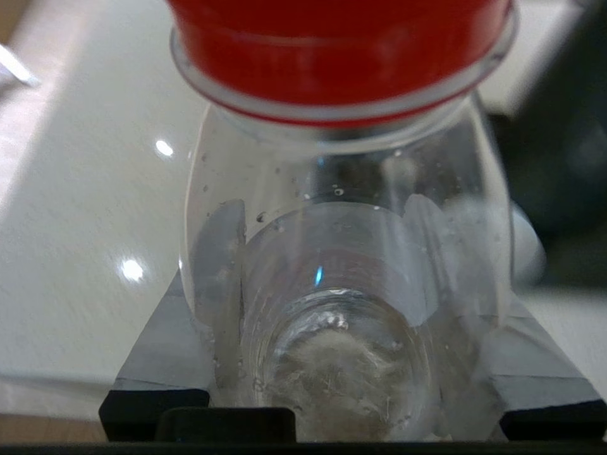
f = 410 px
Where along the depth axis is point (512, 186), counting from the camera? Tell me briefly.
The camera sees point (512, 186) at a depth of 45.4 centimetres.
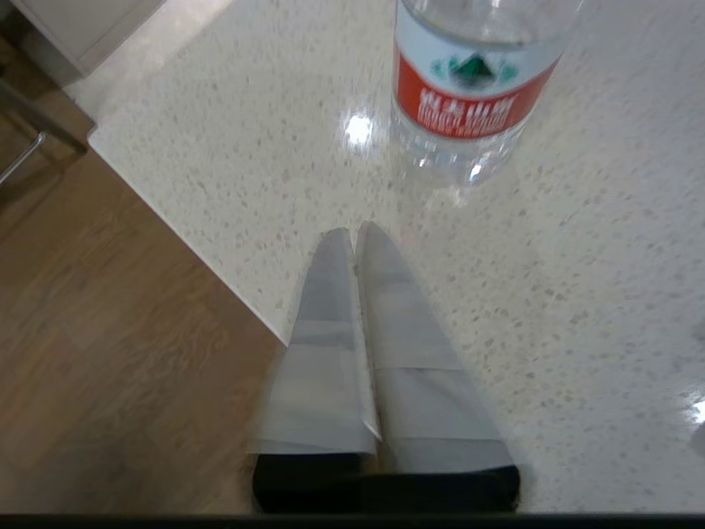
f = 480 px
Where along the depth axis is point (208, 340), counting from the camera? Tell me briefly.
The camera sees point (208, 340) at a depth of 110.3 centimetres.
